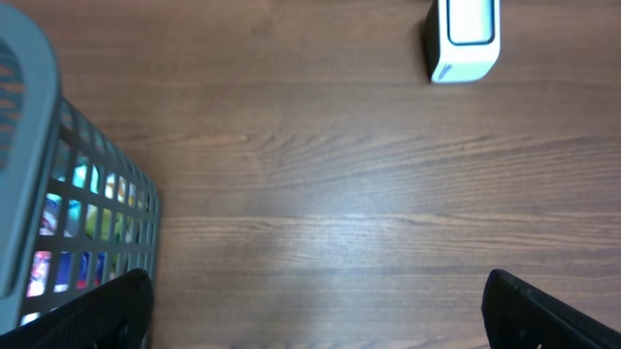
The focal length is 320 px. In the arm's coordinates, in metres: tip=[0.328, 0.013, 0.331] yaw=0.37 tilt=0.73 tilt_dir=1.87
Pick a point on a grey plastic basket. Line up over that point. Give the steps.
Grey plastic basket: at (81, 202)
Where the gripper would land: (295, 267)
Error right in the picture ~ -0.164 m
Error up in the picture ~ 0.049 m
Picture right, in the arm's axes = (cos(yaw), sin(yaw)) = (cos(0.37), sin(0.37)) = (0.932, 0.362)
Picture up, in the arm's axes = (-sin(yaw), cos(yaw)) = (-0.362, 0.932)
Move = error right * picture right + error up * picture up = -0.164 * (0.932, 0.362) + 0.049 * (-0.362, 0.932) = (-0.171, -0.014) m
New position = tip + move = (0.328, 0.013) + (-0.171, -0.014) = (0.157, -0.001) m
Length of the move = sqrt((-0.171)**2 + (-0.014)**2) = 0.172 m
Lined up to begin with (within 0.02 m)? 0.172 >= 0.02, so no
